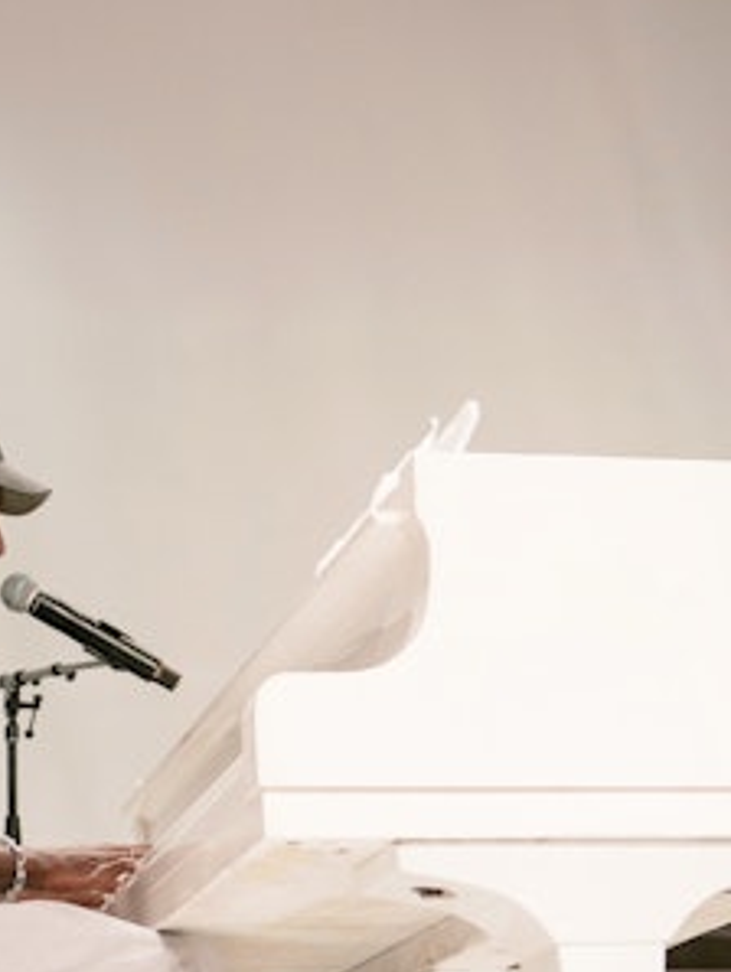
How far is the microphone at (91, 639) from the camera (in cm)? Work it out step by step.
Opposite edges: (0, 584), (178, 687)
Actual size across the line of sight ~ 25.6 cm
Size in the image = sqrt((178 - 0)**2 + (687 - 584)**2) = 206 px
Focal length ~ 2260 px
Distance from the camera = focal length * actual size / size in the image = 2260 * 25.6 / 206 = 280.9 cm
